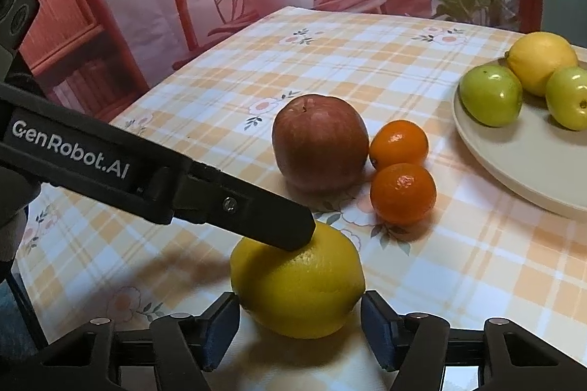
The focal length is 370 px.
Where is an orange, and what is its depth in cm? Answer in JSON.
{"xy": [401, 189], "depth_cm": 19.1}
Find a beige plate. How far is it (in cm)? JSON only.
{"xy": [565, 171], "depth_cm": 19.4}
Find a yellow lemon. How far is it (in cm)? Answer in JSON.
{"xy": [303, 293], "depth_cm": 13.2}
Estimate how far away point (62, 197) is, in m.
0.349
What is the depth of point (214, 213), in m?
0.119
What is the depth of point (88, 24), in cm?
53.7
